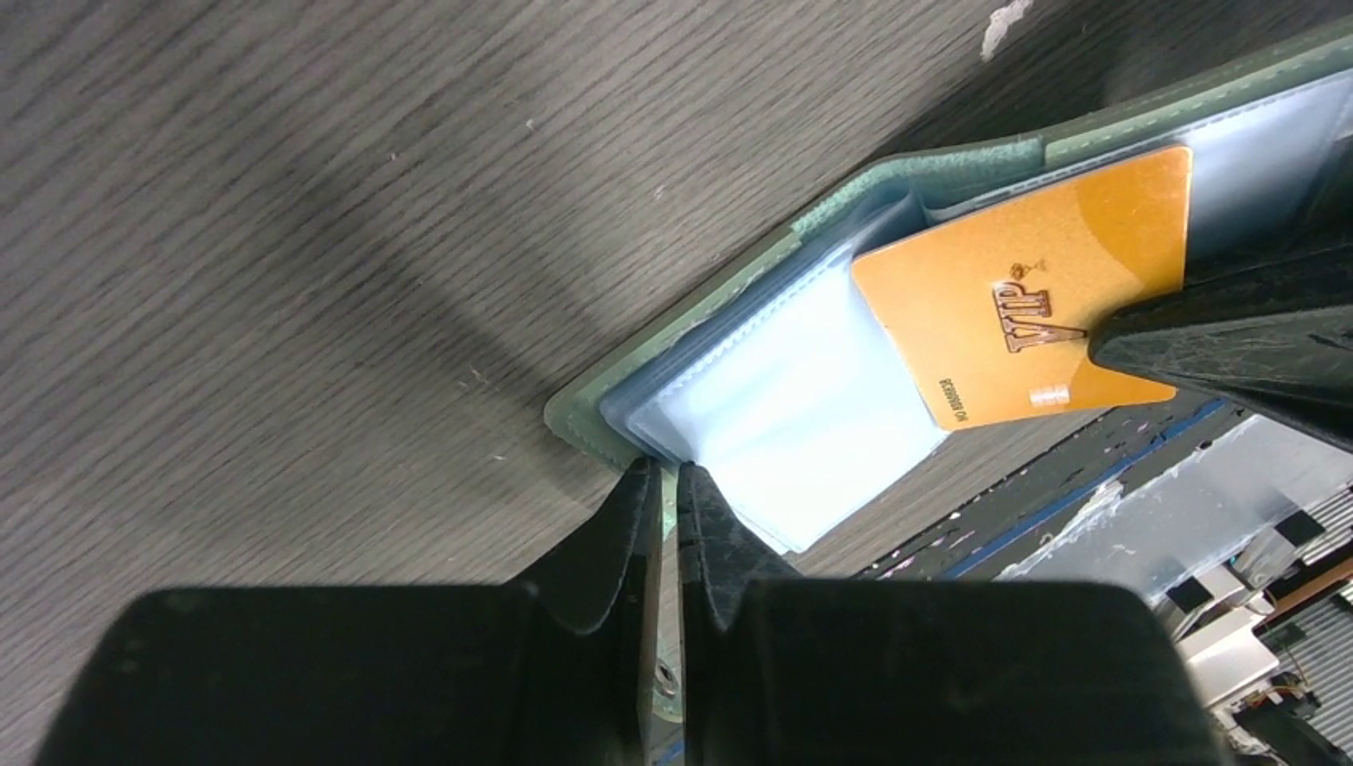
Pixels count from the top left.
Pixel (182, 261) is 0 millimetres above the table.
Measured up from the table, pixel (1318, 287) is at 48 millimetres.
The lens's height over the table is 88 millimetres.
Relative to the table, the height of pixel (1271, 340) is 48 millimetres.
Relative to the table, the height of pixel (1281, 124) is 33 millimetres.
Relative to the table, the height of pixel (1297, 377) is 53 millimetres.
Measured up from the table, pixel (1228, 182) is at 31 millimetres.
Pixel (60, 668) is 0 millimetres above the table.
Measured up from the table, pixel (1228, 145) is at 30 millimetres.
